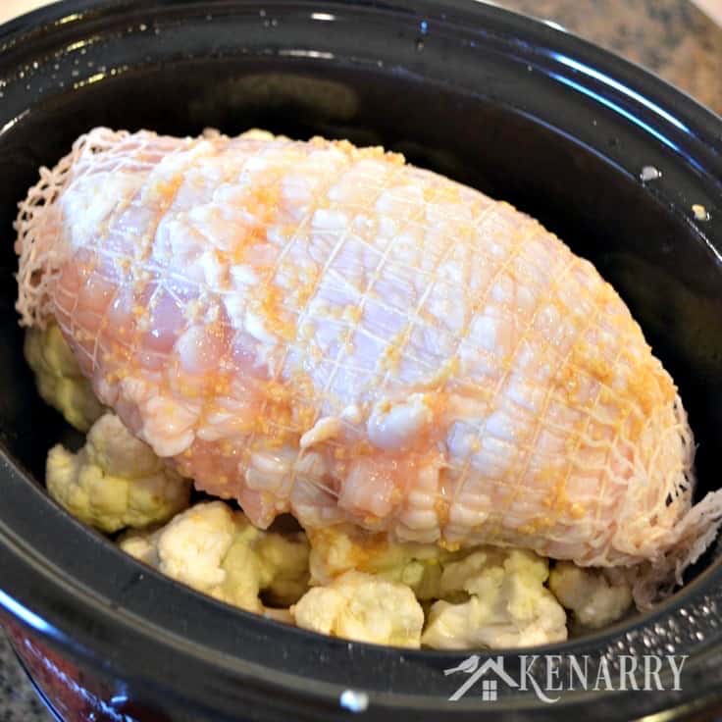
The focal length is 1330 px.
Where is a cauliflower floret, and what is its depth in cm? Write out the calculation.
Position in the image: (226, 556)
Endpoints: (128, 533), (306, 576)
Apparent size = sqrt((306 - 128)^2 + (576 - 533)^2) = 183 px
True size: about 6.0 cm
Depth = focal length * true size / apparent size = 1330 * 6.0 / 183 = 43.6 cm
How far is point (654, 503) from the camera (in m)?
0.428
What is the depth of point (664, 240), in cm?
47.8
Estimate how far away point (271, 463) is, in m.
0.412
